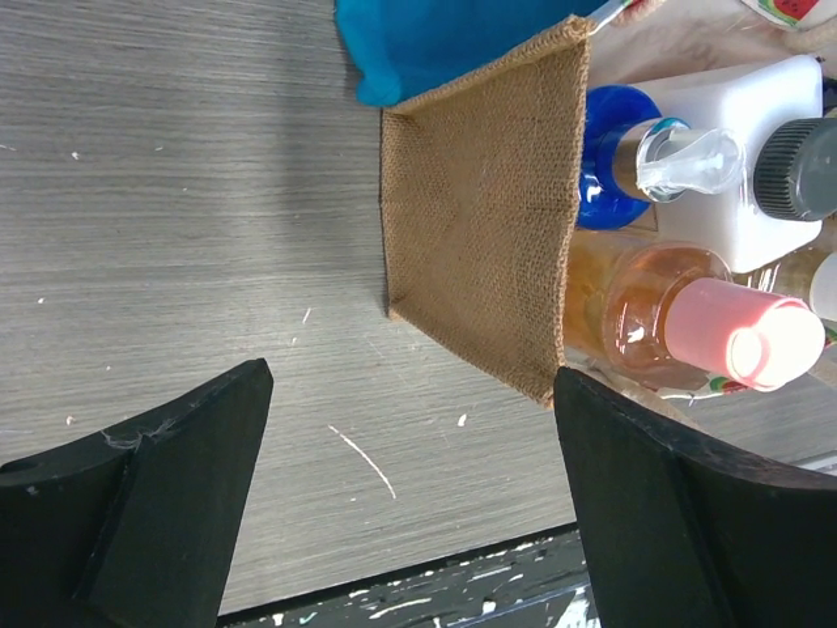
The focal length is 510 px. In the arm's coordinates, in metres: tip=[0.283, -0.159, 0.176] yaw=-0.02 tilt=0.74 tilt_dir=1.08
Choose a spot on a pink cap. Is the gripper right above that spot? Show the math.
Pink cap: at (746, 334)
Spot straight below the gripper: (304, 282)
Gap right in the picture ≈ 0.094 m
Gap up in the picture ≈ 0.012 m, ignoring height (the point only appears below the landing spot because of the viewpoint)
Picture right, in the arm's axes = (cos(yaw), sin(yaw)) = (cos(-0.02), sin(-0.02)) = (1.000, -0.020)
Picture up, in the arm's axes = (-sin(yaw), cos(yaw)) = (0.020, 1.000)
Move = gap right × picture right + gap up × picture up = 0.094 × (1.000, -0.020) + 0.012 × (0.020, 1.000) = (0.094, 0.010) m
Goal = tip + move = (0.283, -0.159) + (0.094, 0.010) = (0.377, -0.149) m
Length of the move = √(0.094² + 0.010²) = 0.095 m
Lined up (within 0.02 m)? 0.095 ≥ 0.02, so no
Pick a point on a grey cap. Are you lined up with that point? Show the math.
Grey cap: at (794, 177)
Spot straight below the gripper: (304, 282)
Gap right in the picture ≈ 0.133 m
Gap up in the picture ≈ 0.059 m
Picture right, in the arm's axes = (cos(yaw), sin(yaw)) = (cos(-0.02), sin(-0.02)) = (1.000, -0.020)
Picture up, in the arm's axes = (-sin(yaw), cos(yaw)) = (0.020, 1.000)
Move = gap right × picture right + gap up × picture up = 0.133 × (1.000, -0.020) + 0.059 × (0.020, 1.000) = (0.134, 0.056) m
Goal = tip + move = (0.283, -0.159) + (0.134, 0.056) = (0.417, -0.103) m
Length of the move = √(0.134² + 0.056²) = 0.145 m
Lined up (within 0.02 m)? 0.145 ≥ 0.02, so no
